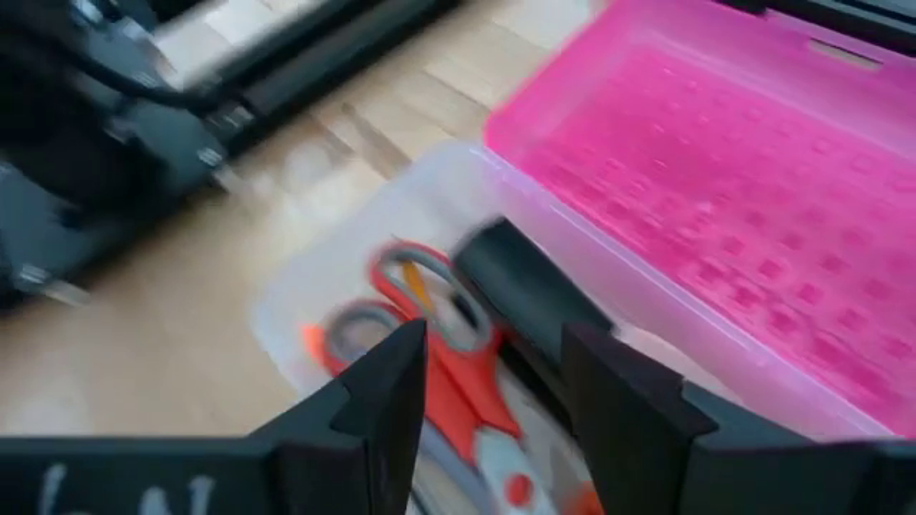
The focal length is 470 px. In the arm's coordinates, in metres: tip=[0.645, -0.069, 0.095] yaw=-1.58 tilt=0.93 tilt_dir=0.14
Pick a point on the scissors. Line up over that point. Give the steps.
Scissors: pixel (457, 375)
Going straight down, the gripper lands at: (529, 419)
Gap right in the picture ≈ -0.024 m
Gap up in the picture ≈ 0.012 m
Picture right, in the arm's axes = (cos(yaw), sin(yaw)) = (cos(-1.58), sin(-1.58)) = (-0.009, -1.000)
Picture up, in the arm's axes = (-sin(yaw), cos(yaw)) = (1.000, -0.009)
Move = gap right * picture right + gap up * picture up = -0.024 * (-0.009, -1.000) + 0.012 * (1.000, -0.009) = (0.012, 0.024) m
Target = tip + move = (0.645, -0.069) + (0.012, 0.024) = (0.657, -0.045) m
Length of the move = sqrt(0.012^2 + 0.024^2) = 0.027 m
Lined up already (within 0.02 m)? 0.027 >= 0.02, so no
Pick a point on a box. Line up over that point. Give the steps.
Box: pixel (309, 309)
Going straight down, the gripper lands at: (529, 419)
Gap right in the picture ≈ -0.095 m
Gap up in the picture ≈ 0.050 m
Picture right, in the arm's axes = (cos(yaw), sin(yaw)) = (cos(-1.58), sin(-1.58)) = (-0.009, -1.000)
Picture up, in the arm's axes = (-sin(yaw), cos(yaw)) = (1.000, -0.009)
Move = gap right * picture right + gap up * picture up = -0.095 * (-0.009, -1.000) + 0.050 * (1.000, -0.009) = (0.051, 0.095) m
Target = tip + move = (0.645, -0.069) + (0.051, 0.095) = (0.696, 0.026) m
Length of the move = sqrt(0.051^2 + 0.095^2) = 0.108 m
Lined up already (within 0.02 m)? 0.108 >= 0.02, so no
